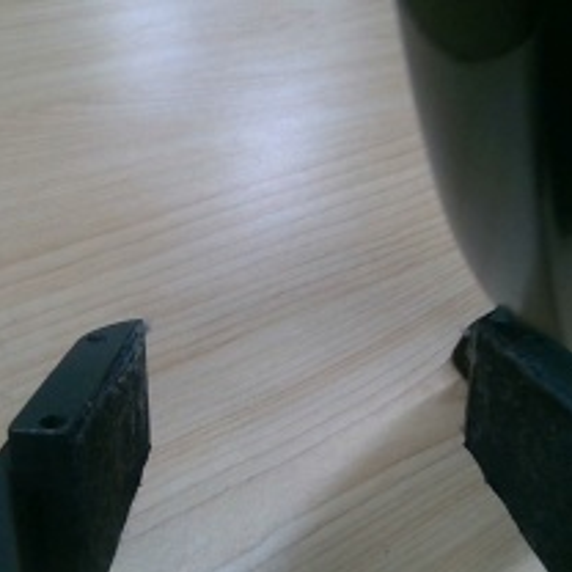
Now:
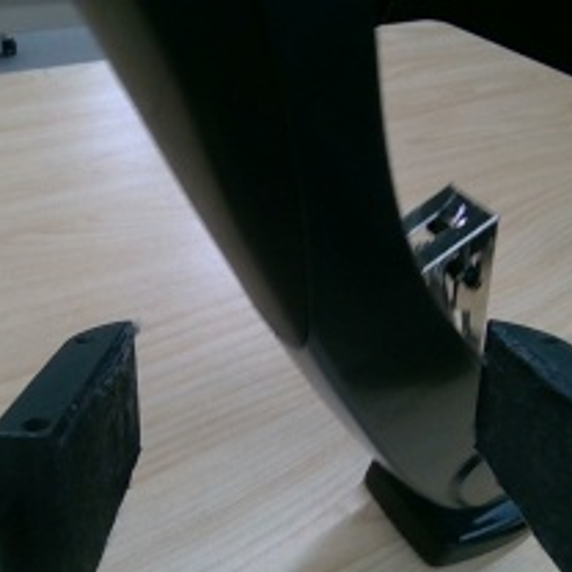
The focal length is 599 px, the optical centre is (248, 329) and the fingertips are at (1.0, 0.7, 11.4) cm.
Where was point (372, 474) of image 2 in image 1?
[463, 349]
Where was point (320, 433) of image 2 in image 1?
[399, 309]
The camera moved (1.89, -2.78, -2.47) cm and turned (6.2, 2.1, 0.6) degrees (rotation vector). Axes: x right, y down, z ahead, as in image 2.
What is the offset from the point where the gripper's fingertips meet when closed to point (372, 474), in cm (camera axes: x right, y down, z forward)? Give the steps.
In image 1: (463, 349)
Lens distortion: small
Corrected for the turn = (463, 349) rotated by (-6.2, -2.1, -0.6) degrees = (441, 412)
Shift in x = 441 - 372 = 69 px
Pixels from centre = 441 - 248 = 193 px
Depth = (focal length * move right - pixels from centre * move ahead) / shift = (599 * 1.89 - 193 * (-2.47)) / 69 = (1132.11 - (-476.71)) / 69 = 1608.82 / 69 = 23.3 cm
Right of the camera = (x - centre x) * depth / focal length = (372 - 248) * 23.3 / 599 = 4.8 cm
Down from the camera = (y - centre y) * depth / focal length = (474 - 329) * 23.3 / 599 = 5.6 cm
Offset = (right, down, depth) - fingertips = (4.8, 5.6, 23.3) - (1.0, 0.7, 11.4) = (3.8, 4.9, 11.9) cm
Would the fingertips close on that exact spot? no
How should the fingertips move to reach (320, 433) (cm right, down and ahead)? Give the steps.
In image 1: (399, 309)
Lens distortion: small
Corrected for the turn = (399, 309) rotated by (-6.2, -2.1, -0.6) degrees = (376, 372)
Shift in y = 372 - 433 = -61 px
Pixels from centre = 372 - 329 = 43 px
Depth = (focal length * move down - pixels from centre * move ahead) / shift = (599 * (-2.78) - 43 * (-2.47)) / (-61) = (-1665.22 - (-106.21)) / (-61) = -1559.01 / (-61) = 25.6 cm
Right of the camera = (x - centre x) * depth / focal length = (320 - 248) * 25.6 / 599 = 3.1 cm
Down from the camera = (y - centre y) * depth / focal length = (433 - 329) * 25.6 / 599 = 4.4 cm
Offset = (right, down, depth) - fingertips = (3.1, 4.4, 25.6) - (1.0, 0.7, 11.4) = (2.1, 3.7, 14.2) cm
Would the fingertips close on that exact spot? no
